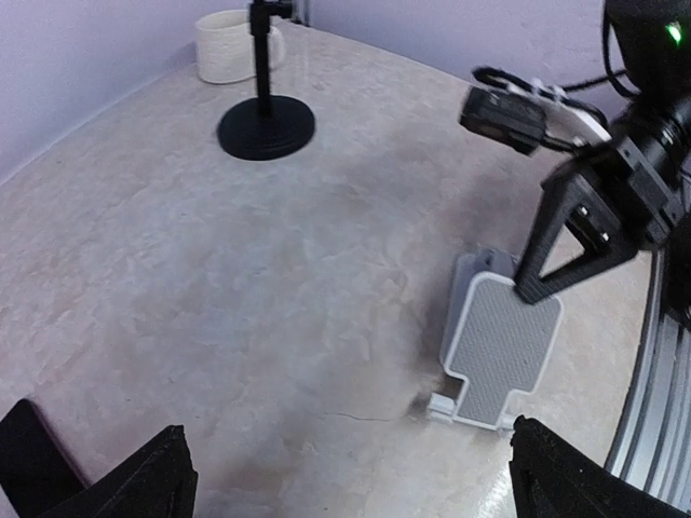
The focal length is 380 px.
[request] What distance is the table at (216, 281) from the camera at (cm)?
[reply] I'd say 29.4 cm.
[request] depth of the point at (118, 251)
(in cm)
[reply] I'd say 30.6 cm.
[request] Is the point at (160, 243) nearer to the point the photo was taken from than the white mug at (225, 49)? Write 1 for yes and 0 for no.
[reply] 1
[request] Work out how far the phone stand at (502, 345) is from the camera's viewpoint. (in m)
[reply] Close to 0.216 m.
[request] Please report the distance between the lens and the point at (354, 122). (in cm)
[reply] The point at (354, 122) sits about 42.9 cm away.
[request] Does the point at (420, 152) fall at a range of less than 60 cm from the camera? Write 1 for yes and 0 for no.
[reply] 1
